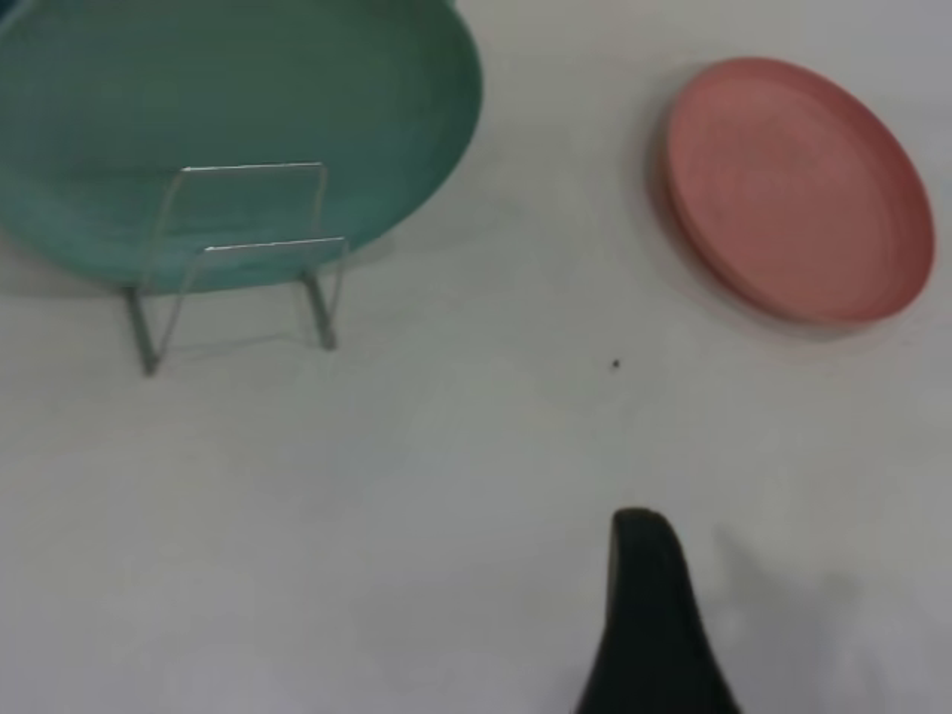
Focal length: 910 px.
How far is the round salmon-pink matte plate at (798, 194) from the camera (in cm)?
57.2
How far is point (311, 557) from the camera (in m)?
0.406
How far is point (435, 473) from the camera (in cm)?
44.2
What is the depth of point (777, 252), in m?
0.573
